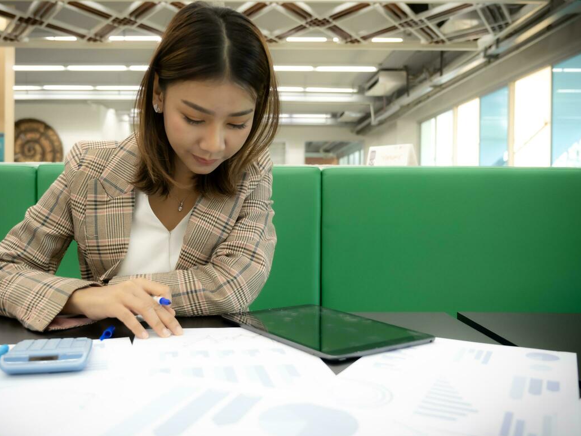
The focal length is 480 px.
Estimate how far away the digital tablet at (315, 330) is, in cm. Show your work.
Edges: (223, 317), (433, 338)
Physical size ≈ 29.5 cm
Size in the image = sqrt((433 - 223)^2 + (338 - 317)^2) = 211 px
Distance = focal length * physical size / size in the image = 480 * 29.5 / 211 = 67.1 cm
